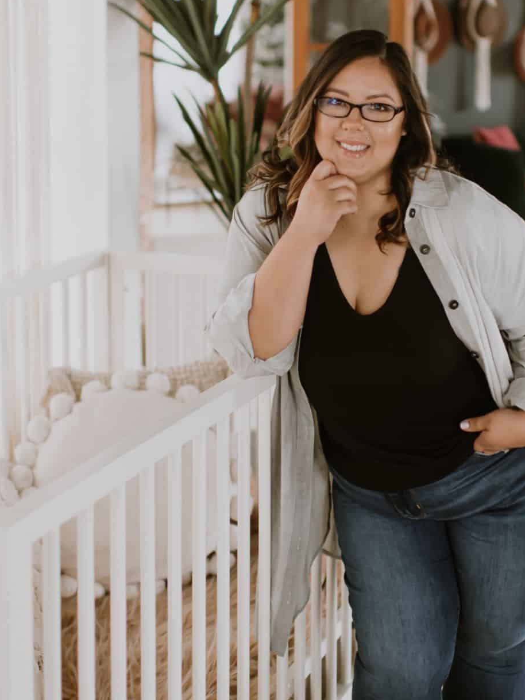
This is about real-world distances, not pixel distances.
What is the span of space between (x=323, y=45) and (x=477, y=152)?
1143 mm

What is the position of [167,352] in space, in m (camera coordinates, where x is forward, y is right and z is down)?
(3.23, -0.28, 0.01)

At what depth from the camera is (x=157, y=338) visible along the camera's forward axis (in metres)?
2.57

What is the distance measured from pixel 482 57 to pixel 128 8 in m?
4.01

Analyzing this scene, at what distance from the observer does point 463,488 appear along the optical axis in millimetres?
1458

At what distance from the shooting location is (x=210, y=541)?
220 centimetres

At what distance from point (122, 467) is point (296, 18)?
4038mm

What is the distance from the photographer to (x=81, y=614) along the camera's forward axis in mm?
1185

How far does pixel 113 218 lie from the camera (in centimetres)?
287

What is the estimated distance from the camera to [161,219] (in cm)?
678

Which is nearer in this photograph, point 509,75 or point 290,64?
point 290,64

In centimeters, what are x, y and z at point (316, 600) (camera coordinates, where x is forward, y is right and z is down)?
(186, 9, 42)

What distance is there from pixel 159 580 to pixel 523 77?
5.32 meters

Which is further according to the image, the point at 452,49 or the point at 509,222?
the point at 452,49

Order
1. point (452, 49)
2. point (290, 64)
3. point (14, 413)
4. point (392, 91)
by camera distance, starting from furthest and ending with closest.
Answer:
1. point (452, 49)
2. point (290, 64)
3. point (14, 413)
4. point (392, 91)

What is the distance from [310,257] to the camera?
134cm

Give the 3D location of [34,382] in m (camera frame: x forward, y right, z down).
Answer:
(2.42, -0.50, 0.07)

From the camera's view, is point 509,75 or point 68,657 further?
point 509,75

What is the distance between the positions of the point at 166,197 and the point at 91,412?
499 cm

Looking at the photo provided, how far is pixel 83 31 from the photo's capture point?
8.86ft

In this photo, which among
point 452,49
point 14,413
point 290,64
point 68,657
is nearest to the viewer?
point 68,657

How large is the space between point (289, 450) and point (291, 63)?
12.3 feet

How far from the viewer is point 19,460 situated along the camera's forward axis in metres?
2.12
